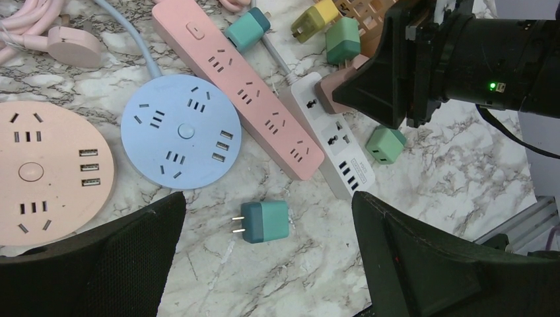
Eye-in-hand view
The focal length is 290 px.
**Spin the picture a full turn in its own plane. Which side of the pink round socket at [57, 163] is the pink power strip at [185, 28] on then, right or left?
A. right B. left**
A.

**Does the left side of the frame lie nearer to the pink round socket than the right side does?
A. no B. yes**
B.

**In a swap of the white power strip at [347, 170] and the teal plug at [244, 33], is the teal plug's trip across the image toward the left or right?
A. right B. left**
A.

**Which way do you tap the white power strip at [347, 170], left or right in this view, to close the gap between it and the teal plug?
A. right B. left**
B.

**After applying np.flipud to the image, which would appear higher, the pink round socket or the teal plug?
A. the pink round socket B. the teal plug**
A.

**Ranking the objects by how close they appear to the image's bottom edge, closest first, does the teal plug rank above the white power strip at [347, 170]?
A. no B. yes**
A.

